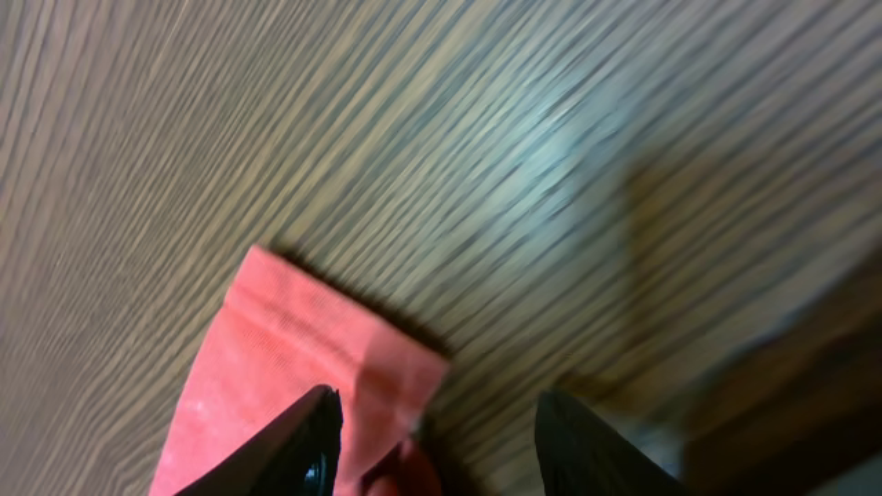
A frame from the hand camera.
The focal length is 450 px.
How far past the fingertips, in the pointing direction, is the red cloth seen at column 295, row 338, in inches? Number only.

1.3

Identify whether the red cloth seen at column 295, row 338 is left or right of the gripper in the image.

left

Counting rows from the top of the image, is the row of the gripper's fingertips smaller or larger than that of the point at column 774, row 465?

smaller

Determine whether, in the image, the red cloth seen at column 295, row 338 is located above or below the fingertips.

above

